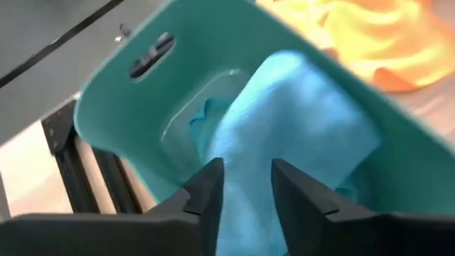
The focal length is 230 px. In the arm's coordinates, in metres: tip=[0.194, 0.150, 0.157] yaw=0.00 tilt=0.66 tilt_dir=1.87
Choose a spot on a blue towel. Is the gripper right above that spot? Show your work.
Blue towel: at (293, 120)
Spot straight below the gripper: (260, 177)
Offset right in the image ≈ 0.024 m
Offset up in the image ≈ 0.038 m
Image right, in the arm's axes = (cos(yaw), sin(yaw)) = (cos(0.00), sin(0.00)) = (1.000, 0.000)
Image up, in the arm's axes = (-sin(yaw), cos(yaw)) = (0.000, 1.000)
Move = offset right · image right + offset up · image up = 0.024 · (1.000, 0.000) + 0.038 · (0.000, 1.000) = (0.024, 0.038) m
Goal = tip + move = (0.194, 0.150) + (0.024, 0.038) = (0.218, 0.188) m
Length of the move = √(0.024² + 0.038²) = 0.045 m
Lined up (within 0.02 m)? 0.045 ≥ 0.02, so no
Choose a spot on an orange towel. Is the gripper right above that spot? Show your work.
Orange towel: at (386, 36)
Spot straight below the gripper: (260, 177)
Offset right in the image ≈ 0.140 m
Offset up in the image ≈ 0.163 m
Image right, in the arm's axes = (cos(yaw), sin(yaw)) = (cos(0.00), sin(0.00)) = (1.000, 0.000)
Image up, in the arm's axes = (-sin(yaw), cos(yaw)) = (0.000, 1.000)
Move = offset right · image right + offset up · image up = 0.140 · (1.000, 0.000) + 0.163 · (0.000, 1.000) = (0.140, 0.163) m
Goal = tip + move = (0.194, 0.150) + (0.140, 0.163) = (0.334, 0.313) m
Length of the move = √(0.140² + 0.163²) = 0.215 m
Lined up (within 0.02 m)? 0.215 ≥ 0.02, so no
